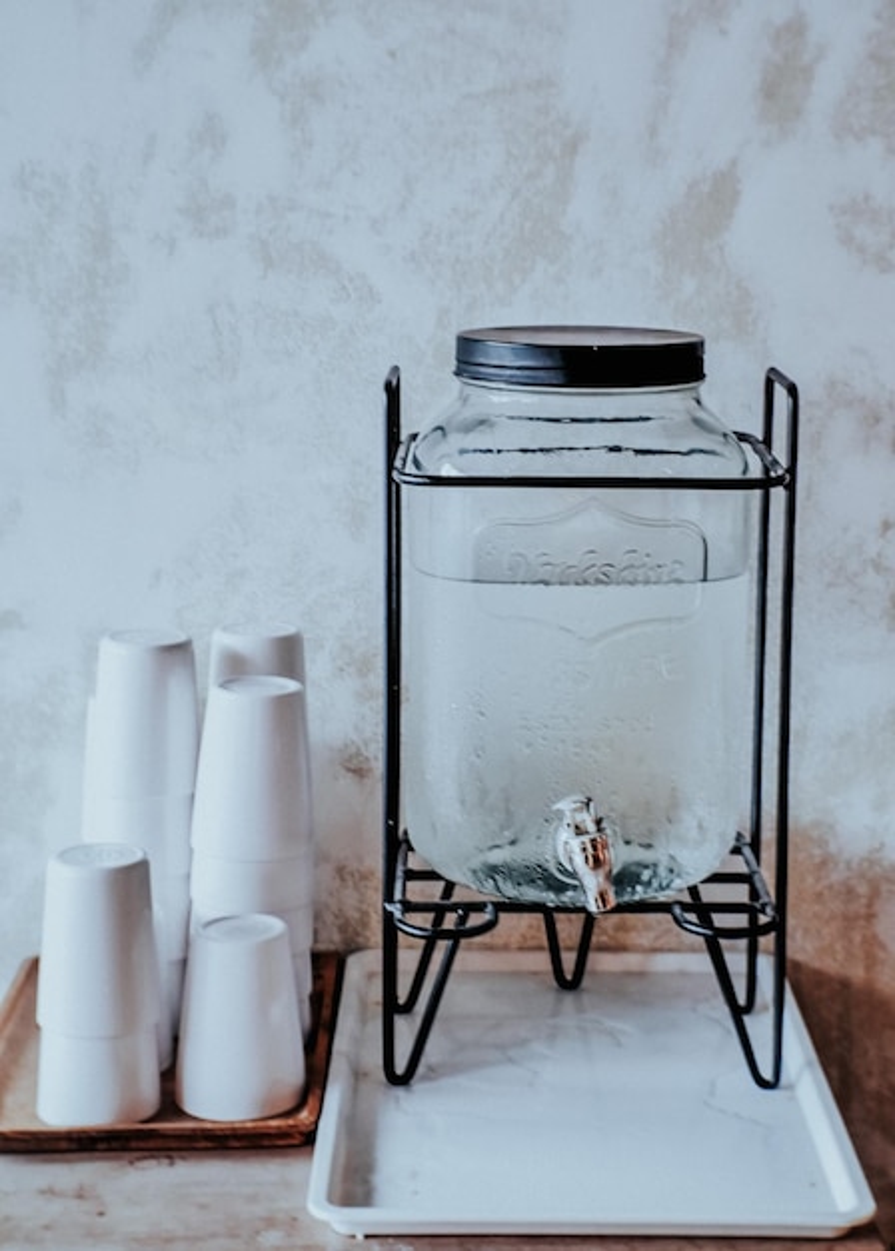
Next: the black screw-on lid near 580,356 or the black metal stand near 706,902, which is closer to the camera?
the black screw-on lid

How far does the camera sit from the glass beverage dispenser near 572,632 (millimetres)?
1131 millimetres

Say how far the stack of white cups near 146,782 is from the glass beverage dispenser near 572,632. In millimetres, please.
212 millimetres

